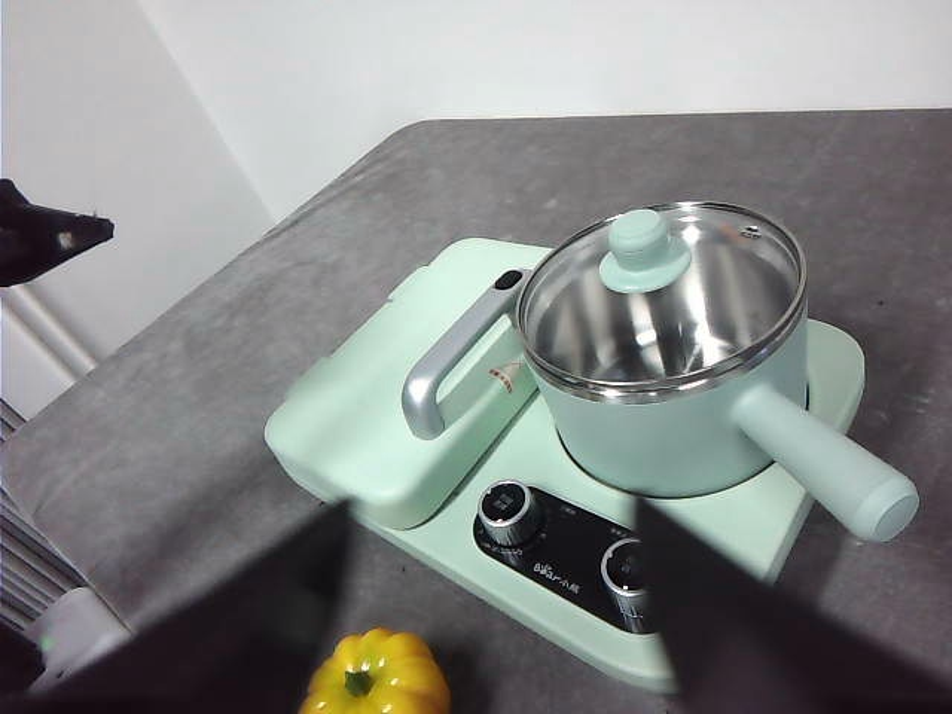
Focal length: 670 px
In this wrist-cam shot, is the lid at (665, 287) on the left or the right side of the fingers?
Right
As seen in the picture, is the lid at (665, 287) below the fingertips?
No
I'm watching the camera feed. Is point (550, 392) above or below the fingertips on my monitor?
Above
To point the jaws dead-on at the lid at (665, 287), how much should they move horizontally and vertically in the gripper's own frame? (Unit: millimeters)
Right 96 mm, down 25 mm
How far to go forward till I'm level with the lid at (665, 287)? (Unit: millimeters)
Around 247 mm
